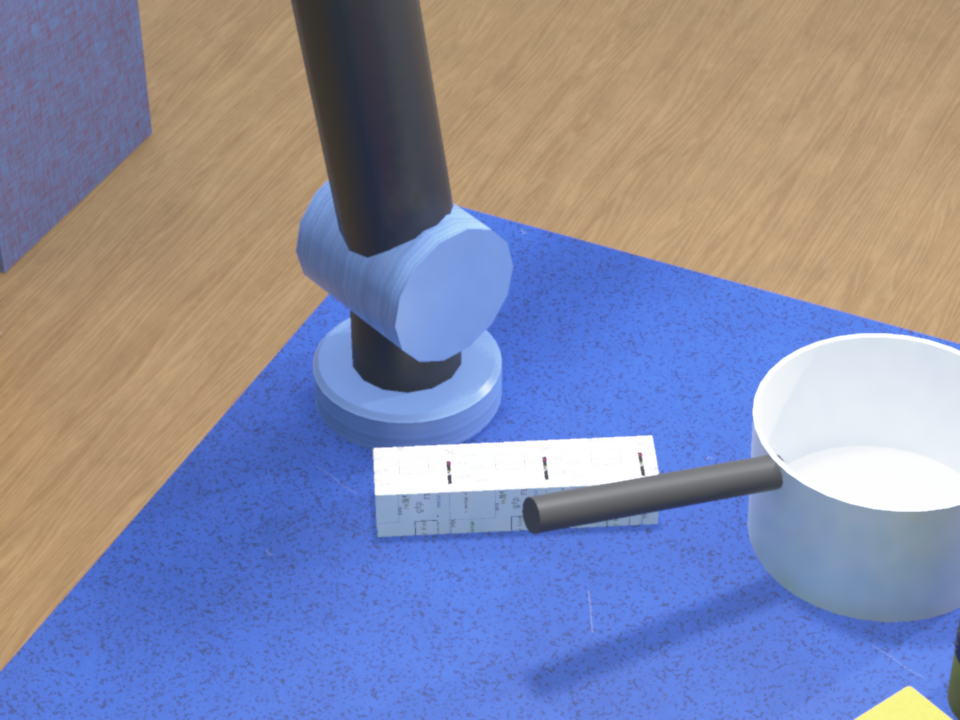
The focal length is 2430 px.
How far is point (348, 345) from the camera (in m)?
1.660
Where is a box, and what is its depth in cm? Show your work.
Pixel: (496, 481)
Endpoints: (514, 442), (518, 529)
Size in the image = √((518 − 514)² + (529 − 442)²) = 87 px
Physical size ≈ 5.7 cm
Distance = focal length × physical size / size in the image = 2430 × 5.7 / 87 = 159.2 cm
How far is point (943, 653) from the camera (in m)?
1.478
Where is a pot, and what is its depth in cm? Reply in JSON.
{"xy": [845, 445], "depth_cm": 162.2}
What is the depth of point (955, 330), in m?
2.813
